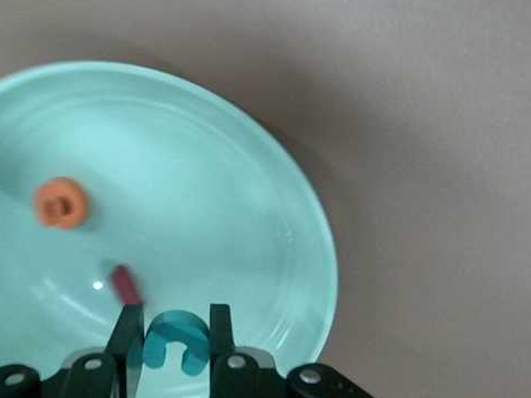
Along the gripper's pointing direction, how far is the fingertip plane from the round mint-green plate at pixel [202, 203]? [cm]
Approx. 3.6 centimeters
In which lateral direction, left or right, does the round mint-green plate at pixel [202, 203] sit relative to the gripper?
Right
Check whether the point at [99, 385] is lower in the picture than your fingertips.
Yes
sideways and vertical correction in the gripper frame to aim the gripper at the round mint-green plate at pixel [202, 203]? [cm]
1.0 centimeters to the right; 4.3 centimeters up
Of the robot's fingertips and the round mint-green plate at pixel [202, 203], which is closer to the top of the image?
The round mint-green plate at pixel [202, 203]
